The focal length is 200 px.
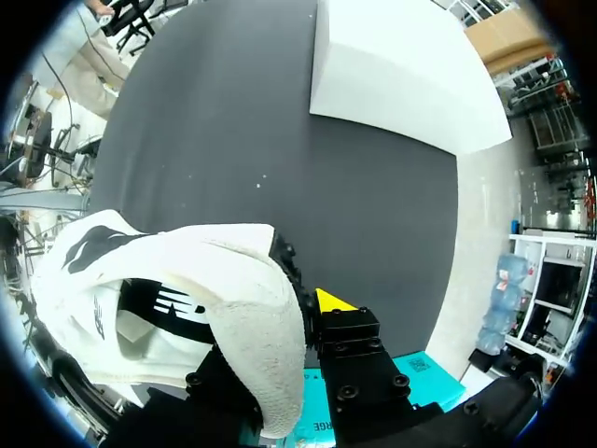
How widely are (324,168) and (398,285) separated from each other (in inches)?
8.53

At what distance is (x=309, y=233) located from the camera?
260mm

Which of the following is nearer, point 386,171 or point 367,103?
point 367,103

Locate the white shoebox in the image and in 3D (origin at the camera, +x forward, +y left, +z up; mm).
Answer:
(402, 75), at (133, -100, 139)

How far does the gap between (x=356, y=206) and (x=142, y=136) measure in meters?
0.358

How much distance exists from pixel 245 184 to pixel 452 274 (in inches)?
16.02

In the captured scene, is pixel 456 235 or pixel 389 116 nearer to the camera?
pixel 389 116

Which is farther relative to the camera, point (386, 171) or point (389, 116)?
point (386, 171)

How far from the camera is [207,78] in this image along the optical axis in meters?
0.235

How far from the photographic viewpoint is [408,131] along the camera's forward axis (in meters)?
0.252

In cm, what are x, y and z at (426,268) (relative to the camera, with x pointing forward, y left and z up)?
(28.4, -22.2, -8.4)

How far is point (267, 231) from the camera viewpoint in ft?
0.410

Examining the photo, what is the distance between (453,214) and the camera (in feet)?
0.949

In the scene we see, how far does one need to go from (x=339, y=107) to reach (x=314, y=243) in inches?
7.25

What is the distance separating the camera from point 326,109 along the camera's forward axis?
0.237 m

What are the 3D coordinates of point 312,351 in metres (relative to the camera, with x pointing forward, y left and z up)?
(0.264, -0.022, -0.210)

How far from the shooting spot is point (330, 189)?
0.857ft

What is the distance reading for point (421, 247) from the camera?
281 millimetres

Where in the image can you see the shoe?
(187, 290)
